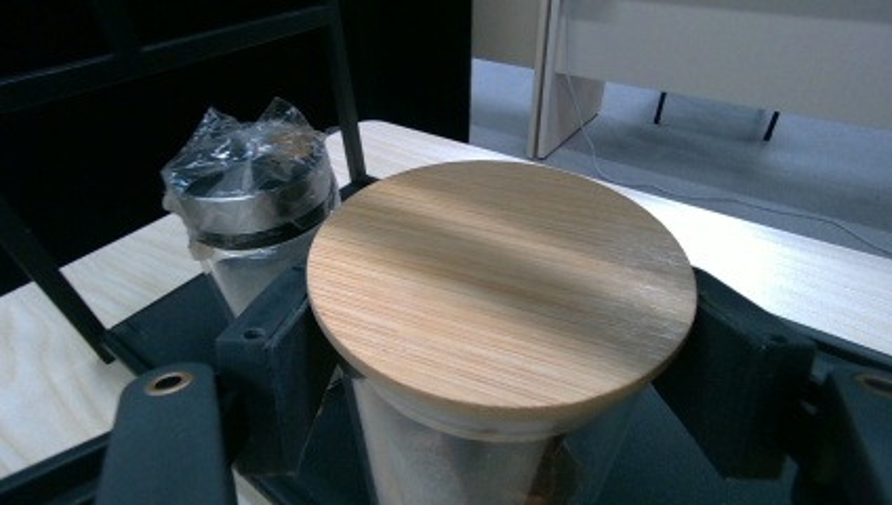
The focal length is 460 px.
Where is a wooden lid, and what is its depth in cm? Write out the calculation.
Pixel: (503, 289)
Opposite edges: (312, 300), (695, 300)
Size in the image = 695 - 312 = 383 px
Real size: about 5.0 cm
Depth = focal length * real size / size in the image = 460 * 5.0 / 383 = 6.0 cm
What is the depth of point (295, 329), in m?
0.06
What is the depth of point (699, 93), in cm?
133.8
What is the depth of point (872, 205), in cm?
147.0
